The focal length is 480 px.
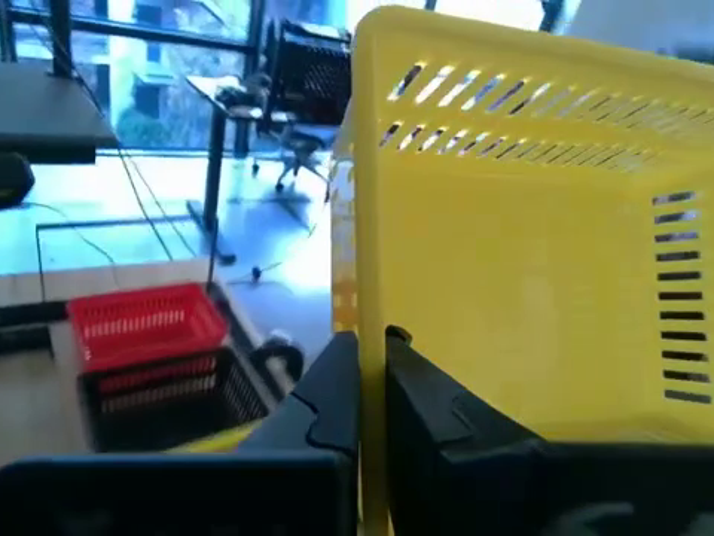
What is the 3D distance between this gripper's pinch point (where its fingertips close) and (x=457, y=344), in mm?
102

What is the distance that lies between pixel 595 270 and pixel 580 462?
213 mm

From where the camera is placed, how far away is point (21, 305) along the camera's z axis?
611 millimetres

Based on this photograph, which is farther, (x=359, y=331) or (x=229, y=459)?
(x=359, y=331)

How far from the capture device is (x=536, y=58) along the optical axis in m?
0.149

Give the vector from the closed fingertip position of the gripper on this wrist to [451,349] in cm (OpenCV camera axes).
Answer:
(3.6, 1.5, 9.2)

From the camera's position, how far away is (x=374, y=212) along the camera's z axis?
0.103m

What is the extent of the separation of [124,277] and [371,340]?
0.746m

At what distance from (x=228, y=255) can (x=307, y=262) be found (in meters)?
0.463

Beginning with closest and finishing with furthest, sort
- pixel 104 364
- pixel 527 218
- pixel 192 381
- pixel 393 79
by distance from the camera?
pixel 393 79 → pixel 527 218 → pixel 104 364 → pixel 192 381

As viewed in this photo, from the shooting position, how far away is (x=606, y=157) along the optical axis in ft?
0.716

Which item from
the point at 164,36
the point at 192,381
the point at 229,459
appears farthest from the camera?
the point at 164,36

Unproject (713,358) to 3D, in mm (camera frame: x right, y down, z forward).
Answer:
(151, 38, 216)

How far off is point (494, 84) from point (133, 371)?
0.455m

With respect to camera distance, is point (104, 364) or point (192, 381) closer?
point (104, 364)

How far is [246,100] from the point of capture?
8.168ft

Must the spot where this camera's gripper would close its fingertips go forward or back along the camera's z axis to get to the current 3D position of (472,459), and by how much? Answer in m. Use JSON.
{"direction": "back", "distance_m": 0.054}

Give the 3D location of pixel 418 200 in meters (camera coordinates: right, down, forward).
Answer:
(0.025, -0.028, 0.206)

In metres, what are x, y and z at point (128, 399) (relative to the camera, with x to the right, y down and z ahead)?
(-0.240, 0.138, 0.486)

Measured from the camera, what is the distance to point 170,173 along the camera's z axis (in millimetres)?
3430

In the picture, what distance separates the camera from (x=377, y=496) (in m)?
0.089

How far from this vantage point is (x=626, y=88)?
0.553ft

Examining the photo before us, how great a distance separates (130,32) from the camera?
3.398 meters

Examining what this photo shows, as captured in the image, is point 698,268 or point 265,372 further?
point 265,372

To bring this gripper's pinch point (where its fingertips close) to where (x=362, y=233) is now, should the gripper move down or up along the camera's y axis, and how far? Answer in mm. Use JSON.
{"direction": "up", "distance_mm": 26}

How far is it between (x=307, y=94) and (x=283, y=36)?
0.934 ft

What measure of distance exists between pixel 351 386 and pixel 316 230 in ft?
10.673
